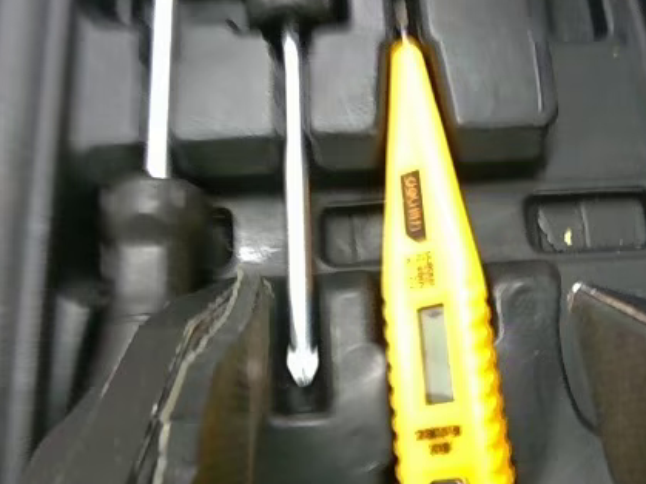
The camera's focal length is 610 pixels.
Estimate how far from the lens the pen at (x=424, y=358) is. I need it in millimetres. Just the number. 103
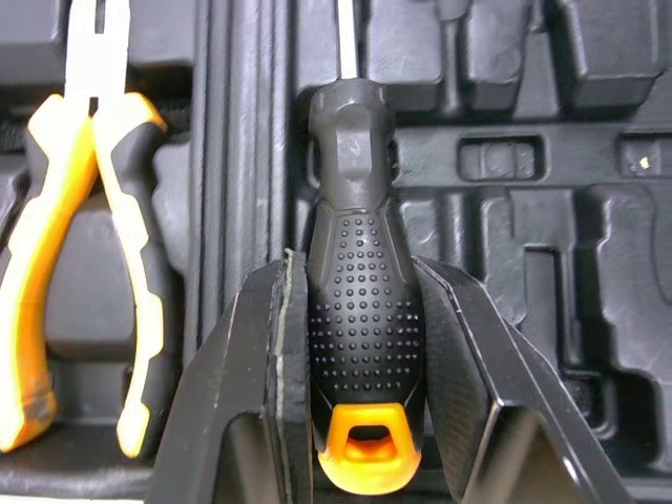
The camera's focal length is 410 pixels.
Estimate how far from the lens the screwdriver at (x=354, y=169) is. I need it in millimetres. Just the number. 86
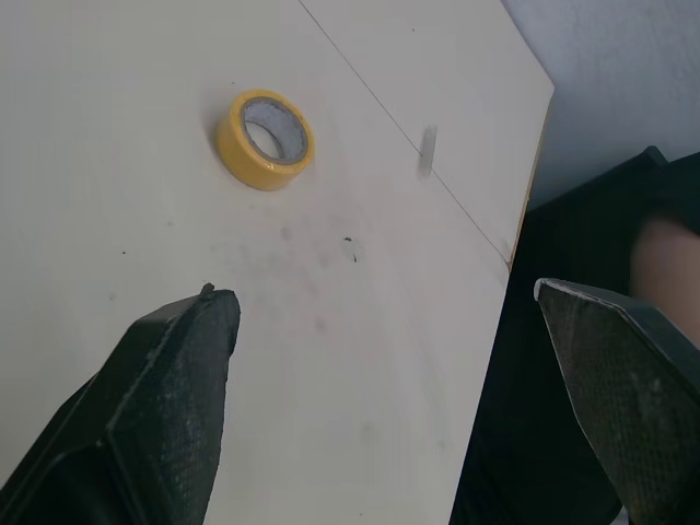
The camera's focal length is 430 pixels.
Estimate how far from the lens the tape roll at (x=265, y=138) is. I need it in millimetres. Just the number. 224
